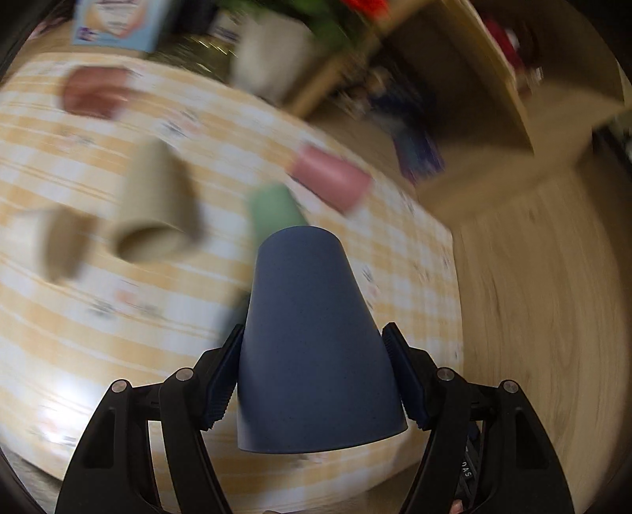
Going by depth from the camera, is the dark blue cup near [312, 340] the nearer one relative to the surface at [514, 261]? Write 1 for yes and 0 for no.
1
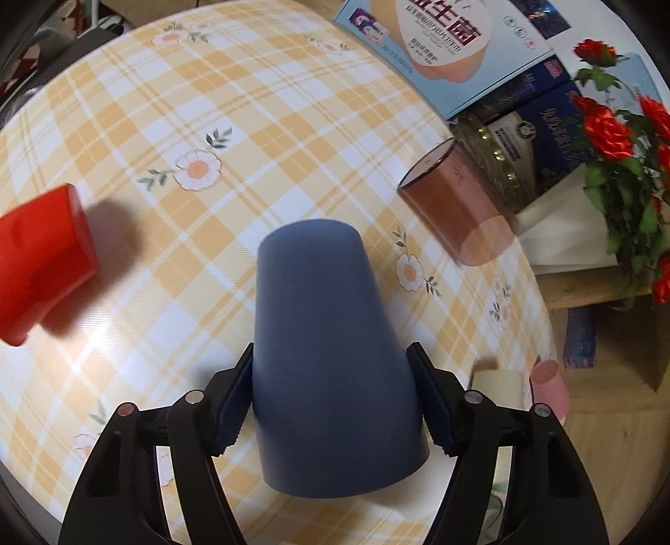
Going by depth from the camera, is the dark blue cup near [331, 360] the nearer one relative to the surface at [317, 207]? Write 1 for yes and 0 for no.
1
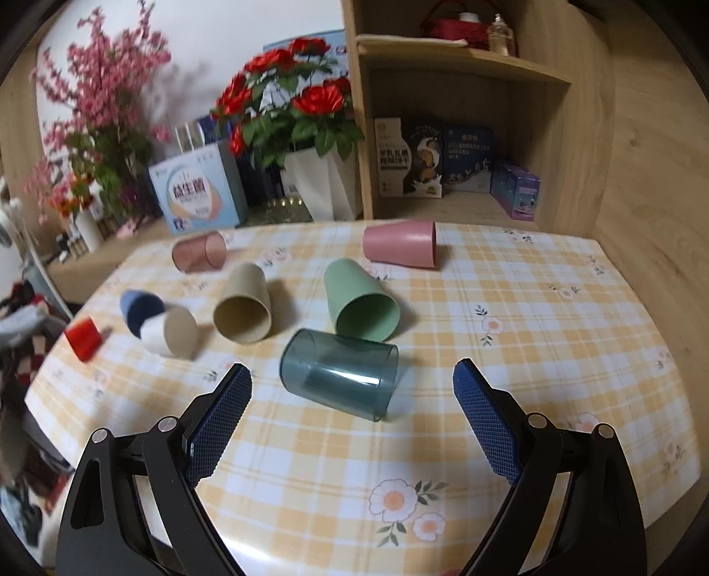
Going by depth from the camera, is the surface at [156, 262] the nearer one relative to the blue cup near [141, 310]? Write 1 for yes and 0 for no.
0
